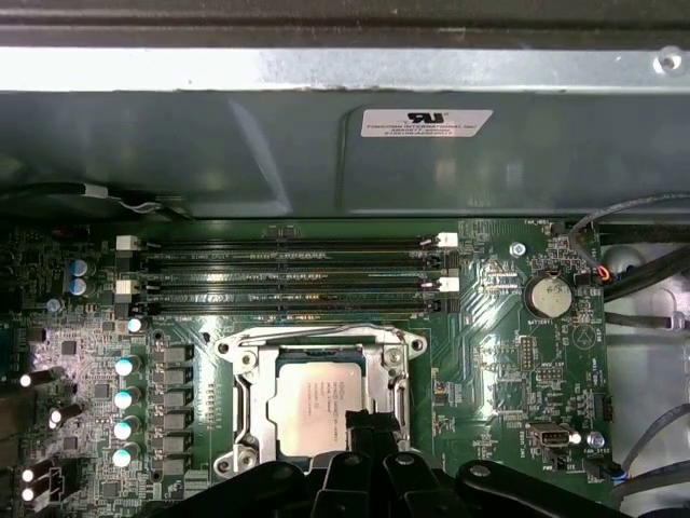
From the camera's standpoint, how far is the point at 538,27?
0.07 meters

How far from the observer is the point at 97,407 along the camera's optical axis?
7.98 inches

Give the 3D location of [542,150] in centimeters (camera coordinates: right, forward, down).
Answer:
(5.8, 12.4, -3.3)

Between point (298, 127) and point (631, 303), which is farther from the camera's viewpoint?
point (631, 303)

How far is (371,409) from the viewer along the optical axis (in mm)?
199

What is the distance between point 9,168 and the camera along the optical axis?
0.461 ft

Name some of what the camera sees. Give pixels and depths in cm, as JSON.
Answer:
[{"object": "cpu cover", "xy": [396, 372], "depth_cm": 20.5}]

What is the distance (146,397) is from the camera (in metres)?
0.20

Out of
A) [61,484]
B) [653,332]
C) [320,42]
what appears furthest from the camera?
[653,332]

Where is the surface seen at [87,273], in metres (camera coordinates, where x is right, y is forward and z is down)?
(-0.123, 0.202, 0.004)

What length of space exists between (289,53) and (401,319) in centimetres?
16.2

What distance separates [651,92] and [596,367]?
7.19 inches

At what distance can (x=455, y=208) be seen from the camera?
20.4cm

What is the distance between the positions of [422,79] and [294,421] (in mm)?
171

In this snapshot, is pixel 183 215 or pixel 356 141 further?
pixel 183 215

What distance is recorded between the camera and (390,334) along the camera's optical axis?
20.8 cm

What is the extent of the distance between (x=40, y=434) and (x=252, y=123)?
0.19 metres

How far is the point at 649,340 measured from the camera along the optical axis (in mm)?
228
